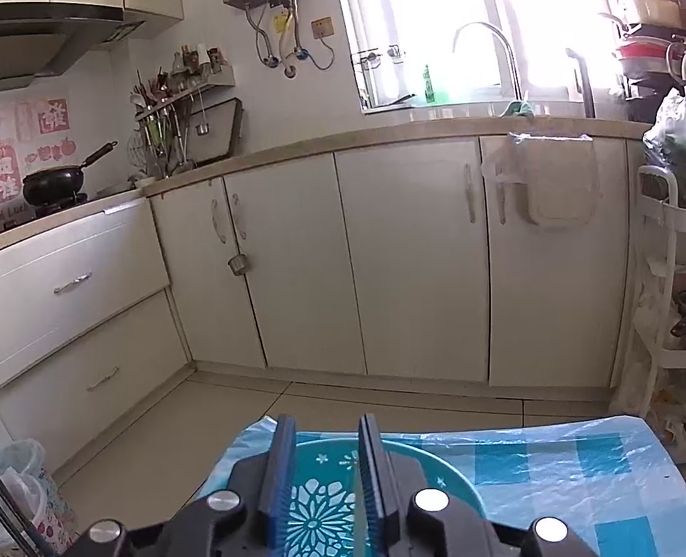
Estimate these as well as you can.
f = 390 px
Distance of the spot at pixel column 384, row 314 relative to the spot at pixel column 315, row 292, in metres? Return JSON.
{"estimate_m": 0.211}

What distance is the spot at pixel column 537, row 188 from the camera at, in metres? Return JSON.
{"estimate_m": 0.706}

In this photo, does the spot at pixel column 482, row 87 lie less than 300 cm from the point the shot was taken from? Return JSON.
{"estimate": true}

